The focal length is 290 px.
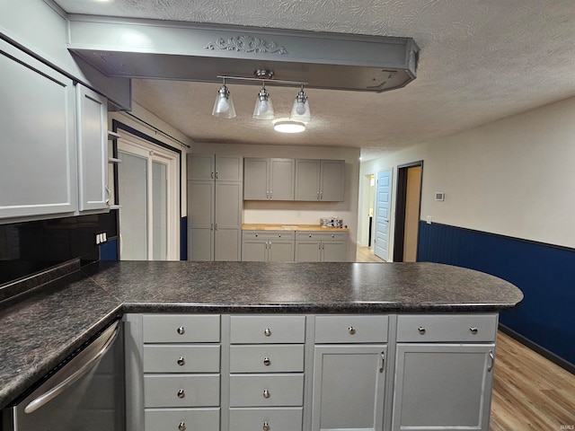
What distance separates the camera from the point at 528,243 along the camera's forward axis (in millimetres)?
2852

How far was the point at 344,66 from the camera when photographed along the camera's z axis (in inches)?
61.0

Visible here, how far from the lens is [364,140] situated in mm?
4578

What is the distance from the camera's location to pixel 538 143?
2787 millimetres

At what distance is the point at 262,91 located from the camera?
5.25 feet

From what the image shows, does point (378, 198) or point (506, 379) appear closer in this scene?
point (506, 379)

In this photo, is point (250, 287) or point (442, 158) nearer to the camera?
point (250, 287)

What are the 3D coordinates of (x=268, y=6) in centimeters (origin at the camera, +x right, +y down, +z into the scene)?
(-9, -99, 136)

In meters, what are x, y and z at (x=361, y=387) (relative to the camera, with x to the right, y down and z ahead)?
(0.40, 0.92, 1.54)

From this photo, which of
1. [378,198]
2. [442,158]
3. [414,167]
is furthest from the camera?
[378,198]

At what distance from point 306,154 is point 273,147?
61 cm

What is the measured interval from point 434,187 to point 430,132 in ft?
3.15

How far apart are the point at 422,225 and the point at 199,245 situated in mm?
3699

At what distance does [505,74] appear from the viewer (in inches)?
80.3

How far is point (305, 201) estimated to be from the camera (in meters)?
5.28

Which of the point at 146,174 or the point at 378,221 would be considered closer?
the point at 146,174

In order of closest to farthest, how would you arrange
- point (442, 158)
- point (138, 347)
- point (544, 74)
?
point (138, 347) → point (544, 74) → point (442, 158)

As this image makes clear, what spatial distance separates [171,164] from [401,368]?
380cm

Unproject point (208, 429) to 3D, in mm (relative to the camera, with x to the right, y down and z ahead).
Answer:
(-409, 1114, 1497)

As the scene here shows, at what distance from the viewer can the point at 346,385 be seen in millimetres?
1531

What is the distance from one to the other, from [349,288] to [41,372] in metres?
1.37

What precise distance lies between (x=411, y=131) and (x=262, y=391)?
3629 millimetres

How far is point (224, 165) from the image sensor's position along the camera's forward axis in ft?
15.6
